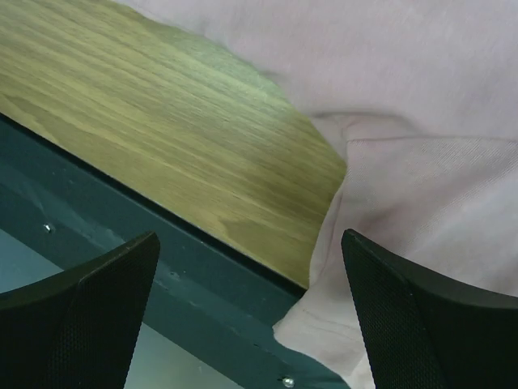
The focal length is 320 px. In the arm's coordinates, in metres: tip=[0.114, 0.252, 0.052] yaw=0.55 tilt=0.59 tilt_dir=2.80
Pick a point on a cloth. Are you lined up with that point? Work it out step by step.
Cloth: at (407, 83)
Going straight down, the gripper lands at: (278, 203)
Gap right in the image ~ 0.059 m
Gap up in the image ~ 0.067 m
Image right, in the arm's axes = (cos(yaw), sin(yaw)) = (cos(0.55), sin(0.55)) = (0.853, 0.523)
Image up, in the arm's axes = (-sin(yaw), cos(yaw)) = (-0.523, 0.853)
Move = gap right * image right + gap up * image up = 0.059 * (0.853, 0.523) + 0.067 * (-0.523, 0.853) = (0.015, 0.088) m
New position = tip + move = (0.114, 0.252) + (0.015, 0.088) = (0.129, 0.340) m
Length of the move = sqrt(0.015**2 + 0.088**2) = 0.089 m
Lined up (within 0.02 m)? 0.089 >= 0.02, so no
